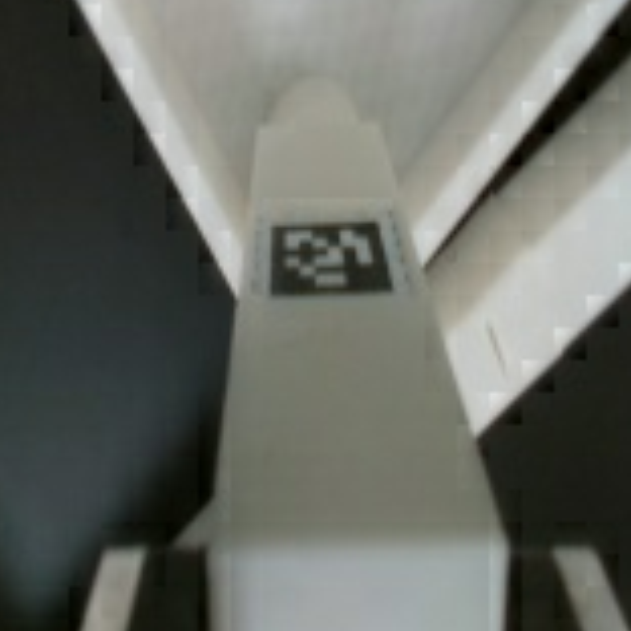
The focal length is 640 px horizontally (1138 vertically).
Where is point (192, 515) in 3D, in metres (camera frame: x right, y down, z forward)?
(-0.042, 0.039, 0.221)

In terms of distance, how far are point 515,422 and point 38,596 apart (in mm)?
168

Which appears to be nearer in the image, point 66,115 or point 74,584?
point 66,115

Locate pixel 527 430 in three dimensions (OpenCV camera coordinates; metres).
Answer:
(0.072, 0.022, 0.221)

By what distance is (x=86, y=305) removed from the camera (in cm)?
20.3

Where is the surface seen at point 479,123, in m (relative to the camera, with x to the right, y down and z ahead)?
(0.046, -0.031, 0.181)

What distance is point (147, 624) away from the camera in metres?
0.080

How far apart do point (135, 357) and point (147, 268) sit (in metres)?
0.018

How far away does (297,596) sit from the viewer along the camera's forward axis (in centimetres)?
6.6

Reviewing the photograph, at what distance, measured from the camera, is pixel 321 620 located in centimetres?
6.7

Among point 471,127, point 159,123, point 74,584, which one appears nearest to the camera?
point 159,123

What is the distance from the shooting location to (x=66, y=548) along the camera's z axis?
22.1 centimetres

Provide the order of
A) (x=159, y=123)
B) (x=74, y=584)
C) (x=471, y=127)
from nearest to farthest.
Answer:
(x=159, y=123) < (x=471, y=127) < (x=74, y=584)

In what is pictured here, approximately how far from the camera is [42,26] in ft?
0.604

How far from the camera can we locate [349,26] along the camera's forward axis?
187mm

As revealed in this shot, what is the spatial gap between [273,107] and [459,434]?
0.414 feet

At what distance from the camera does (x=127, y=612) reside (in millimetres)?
81

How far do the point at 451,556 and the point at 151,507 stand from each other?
170mm

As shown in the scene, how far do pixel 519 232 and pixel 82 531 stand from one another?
15.3 centimetres

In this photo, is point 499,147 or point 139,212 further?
point 139,212

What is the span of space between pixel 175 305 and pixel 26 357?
4.9 centimetres

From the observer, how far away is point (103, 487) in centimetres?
21.7

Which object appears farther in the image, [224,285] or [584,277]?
[224,285]
